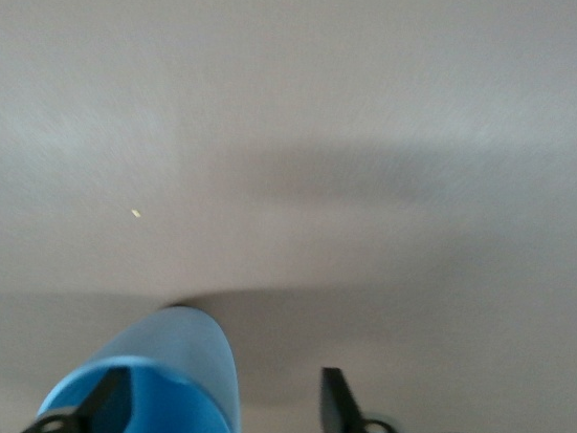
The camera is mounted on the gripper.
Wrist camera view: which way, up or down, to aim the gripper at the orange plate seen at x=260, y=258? not in the image
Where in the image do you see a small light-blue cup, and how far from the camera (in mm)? x=176, y=349, 175mm
